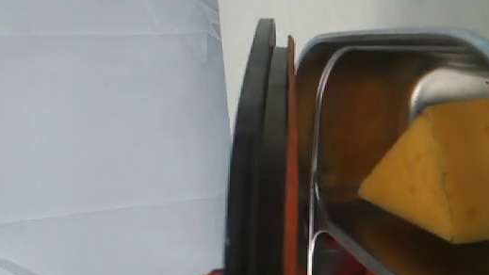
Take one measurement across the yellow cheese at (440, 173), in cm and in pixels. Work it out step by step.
Real size: about 4.9 cm
Opposite edges: (431, 106), (450, 242)
Size in pixels = sqrt((450 - 431)^2 + (242 - 106)^2) = 137 px
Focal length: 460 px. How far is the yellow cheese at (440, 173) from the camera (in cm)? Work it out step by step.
Distance = focal length * real size / size in pixels = 460 * 4.9 / 137 = 16.5 cm
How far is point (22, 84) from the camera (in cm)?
62.5
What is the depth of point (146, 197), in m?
0.66
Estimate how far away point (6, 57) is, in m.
0.62
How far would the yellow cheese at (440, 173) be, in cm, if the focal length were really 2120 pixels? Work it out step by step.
Distance = focal length * real size / size in pixels = 2120 * 4.9 / 137 = 75.8 cm
